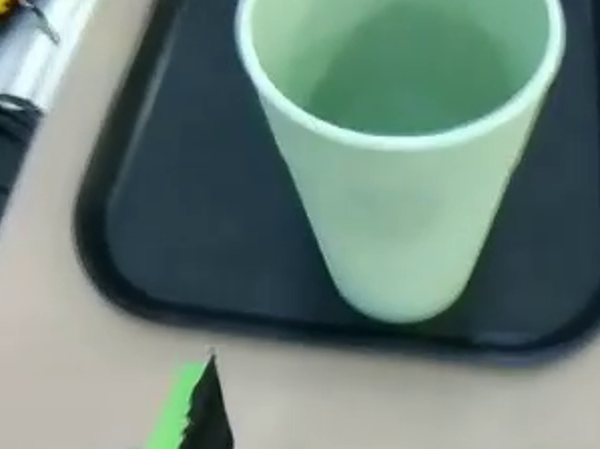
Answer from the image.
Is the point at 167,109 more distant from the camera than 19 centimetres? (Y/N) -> Y
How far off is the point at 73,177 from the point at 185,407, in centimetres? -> Around 26.7 centimetres
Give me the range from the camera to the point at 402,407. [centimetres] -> Around 29.6 centimetres
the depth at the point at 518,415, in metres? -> Around 0.287 metres
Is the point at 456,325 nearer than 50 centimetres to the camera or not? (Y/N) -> Y
